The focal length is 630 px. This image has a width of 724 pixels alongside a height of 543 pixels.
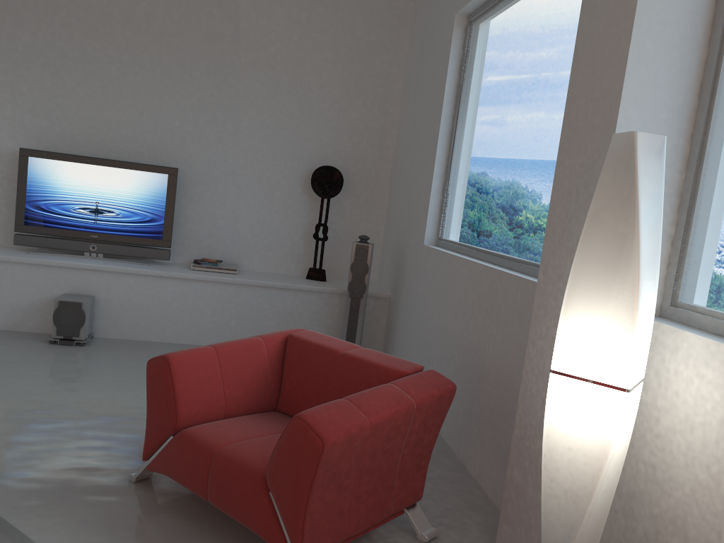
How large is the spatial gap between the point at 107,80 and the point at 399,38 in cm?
283

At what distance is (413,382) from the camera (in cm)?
281

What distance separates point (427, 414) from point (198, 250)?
13.1 ft

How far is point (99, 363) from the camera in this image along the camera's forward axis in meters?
4.81

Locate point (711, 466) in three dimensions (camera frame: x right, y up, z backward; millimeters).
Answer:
(1049, -586, -1881)

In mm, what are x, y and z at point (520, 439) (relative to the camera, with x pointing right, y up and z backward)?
(673, -715, -2669)

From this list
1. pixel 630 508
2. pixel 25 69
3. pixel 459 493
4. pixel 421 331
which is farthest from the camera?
pixel 25 69

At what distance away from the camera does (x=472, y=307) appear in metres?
3.88

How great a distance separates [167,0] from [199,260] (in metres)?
2.44

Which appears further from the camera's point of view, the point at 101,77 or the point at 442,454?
the point at 101,77

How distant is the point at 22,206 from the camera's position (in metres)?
5.62

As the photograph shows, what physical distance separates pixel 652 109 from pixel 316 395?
6.35 ft

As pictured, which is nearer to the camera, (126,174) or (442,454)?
(442,454)

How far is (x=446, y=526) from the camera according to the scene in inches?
118

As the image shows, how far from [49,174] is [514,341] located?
448 centimetres

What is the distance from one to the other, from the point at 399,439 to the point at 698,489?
3.75 ft

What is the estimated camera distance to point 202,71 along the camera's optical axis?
19.6 feet

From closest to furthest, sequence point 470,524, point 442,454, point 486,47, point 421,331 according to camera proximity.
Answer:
point 470,524 < point 442,454 < point 486,47 < point 421,331

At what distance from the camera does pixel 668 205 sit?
2.28 m

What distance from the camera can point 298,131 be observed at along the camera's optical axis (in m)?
6.21

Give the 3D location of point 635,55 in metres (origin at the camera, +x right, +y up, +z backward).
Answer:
(0.95, 0.75, -2.18)

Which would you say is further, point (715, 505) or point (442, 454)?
point (442, 454)

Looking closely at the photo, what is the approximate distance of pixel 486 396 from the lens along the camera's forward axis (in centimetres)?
354
